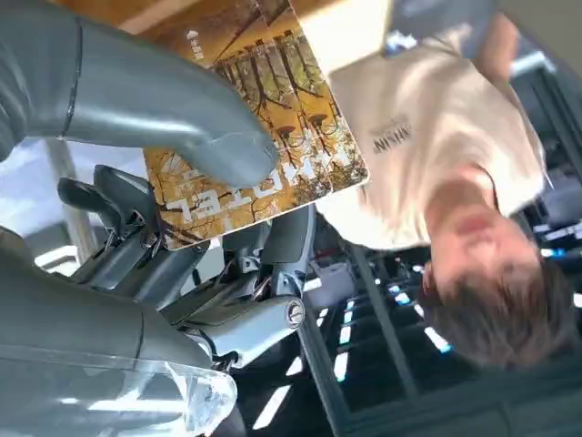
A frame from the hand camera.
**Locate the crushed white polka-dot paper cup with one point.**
Not in view.

